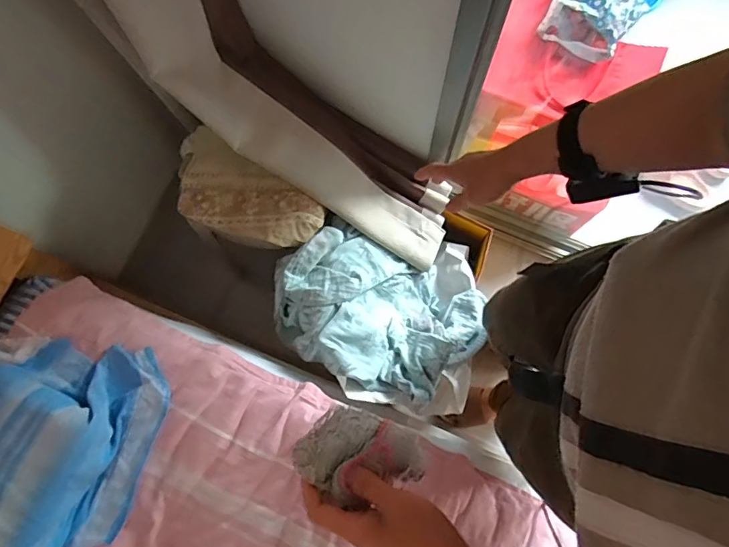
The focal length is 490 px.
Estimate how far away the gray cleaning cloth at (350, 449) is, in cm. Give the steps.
Endpoints: (335, 404), (416, 481)
Real span ≈ 10.0 cm
Span in the image = sqrt((416 - 335)^2 + (481 - 404)^2) = 112 px
Distance = focal length * real span / span in the image = 490 * 10.0 / 112 = 43.8 cm
